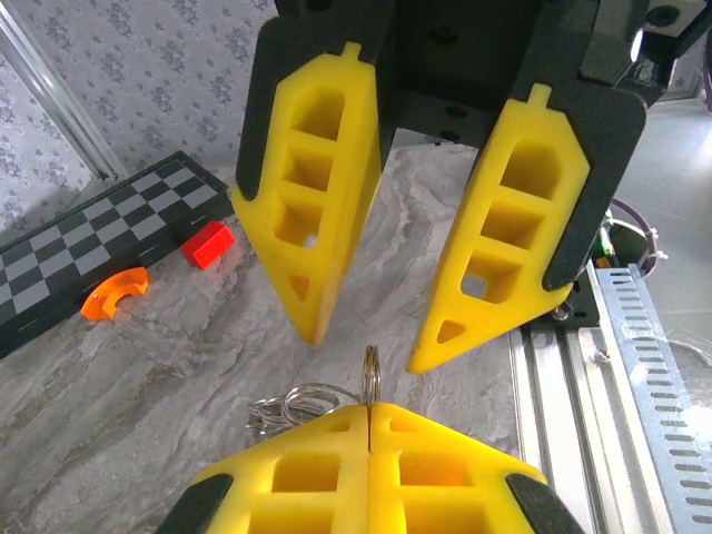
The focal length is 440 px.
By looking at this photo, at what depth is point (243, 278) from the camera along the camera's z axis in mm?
534

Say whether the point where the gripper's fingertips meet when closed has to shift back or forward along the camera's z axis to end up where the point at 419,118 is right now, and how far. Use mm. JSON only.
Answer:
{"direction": "forward", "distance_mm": 45}

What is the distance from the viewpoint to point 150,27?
2.194ft

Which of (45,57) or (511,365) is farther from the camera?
(45,57)

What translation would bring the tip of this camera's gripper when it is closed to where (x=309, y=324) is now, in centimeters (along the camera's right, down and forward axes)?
(-1.3, -2.2, 0.9)

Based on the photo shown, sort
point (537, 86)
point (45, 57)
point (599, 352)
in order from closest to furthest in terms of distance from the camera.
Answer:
point (537, 86)
point (599, 352)
point (45, 57)

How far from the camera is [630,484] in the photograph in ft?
1.000

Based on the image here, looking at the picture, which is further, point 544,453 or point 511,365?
point 511,365

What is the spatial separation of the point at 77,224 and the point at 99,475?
38.5cm

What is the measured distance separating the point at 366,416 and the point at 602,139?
0.071 m

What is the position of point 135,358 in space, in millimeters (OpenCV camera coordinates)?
(-250, 100, 479)

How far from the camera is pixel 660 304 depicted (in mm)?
398

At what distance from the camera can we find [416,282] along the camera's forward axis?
0.477 meters

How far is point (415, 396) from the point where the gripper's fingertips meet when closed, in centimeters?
30.5

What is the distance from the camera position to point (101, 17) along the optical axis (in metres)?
0.667

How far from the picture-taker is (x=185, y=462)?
1.257 ft

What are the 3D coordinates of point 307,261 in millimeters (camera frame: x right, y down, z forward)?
(-12, -1, 99)

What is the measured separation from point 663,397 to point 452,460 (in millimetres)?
360

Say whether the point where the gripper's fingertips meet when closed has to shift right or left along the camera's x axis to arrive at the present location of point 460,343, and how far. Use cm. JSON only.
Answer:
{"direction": "right", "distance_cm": 2.1}

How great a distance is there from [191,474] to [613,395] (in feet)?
1.181

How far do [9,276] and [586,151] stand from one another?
70.1cm

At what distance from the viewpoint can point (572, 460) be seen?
1.061 ft

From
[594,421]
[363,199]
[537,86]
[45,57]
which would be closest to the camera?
[537,86]

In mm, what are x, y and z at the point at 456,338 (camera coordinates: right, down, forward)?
(21, 16, 97)

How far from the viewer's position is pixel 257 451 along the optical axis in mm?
71

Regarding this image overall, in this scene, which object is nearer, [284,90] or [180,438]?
[284,90]

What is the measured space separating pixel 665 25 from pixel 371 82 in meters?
0.067
